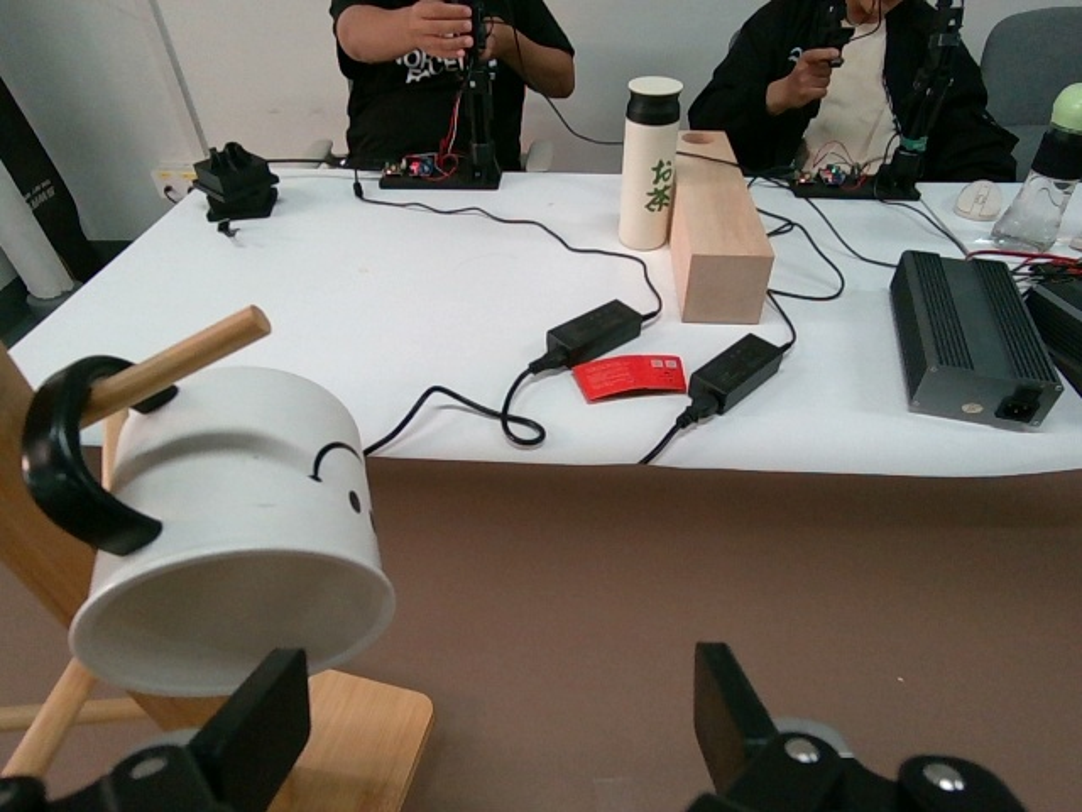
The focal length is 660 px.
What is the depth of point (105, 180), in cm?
220.7
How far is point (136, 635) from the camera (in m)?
0.214
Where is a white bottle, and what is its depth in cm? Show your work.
Position in the image: (648, 185)
Opposite edges: (643, 250), (656, 76)
Span in the image = sqrt((656 - 643)**2 + (250 - 76)**2) = 174 px
True span ~ 22.0 cm
Depth = focal length * true span / span in the image = 660 * 22.0 / 174 = 83.4 cm
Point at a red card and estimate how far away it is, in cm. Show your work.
Position in the image: (626, 373)
Opposite edges: (578, 382), (682, 370)
Span in the image = sqrt((682 - 578)**2 + (382 - 370)**2) = 105 px
True span ~ 11.4 cm
Depth = focal length * true span / span in the image = 660 * 11.4 / 105 = 71.7 cm
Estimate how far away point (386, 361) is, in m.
0.739
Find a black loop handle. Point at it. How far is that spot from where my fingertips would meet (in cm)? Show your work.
Where the fingertips would meet: at (505, 661), depth ~ 16.4 cm
Black loop handle: at (58, 477), depth ~ 17.5 cm
Ahead = object depth - fingertip depth = 17.5 - 16.4 = 1.1 cm
Right of the fingertips ~ -12.2 cm
Down from the fingertips ~ -4.5 cm
Distance = sqrt(ahead**2 + right**2 + down**2) = sqrt(1.1**2 + (-12.2)**2 + (-4.5)**2) = 13.0 cm
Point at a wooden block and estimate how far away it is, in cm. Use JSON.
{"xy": [722, 254], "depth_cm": 73.3}
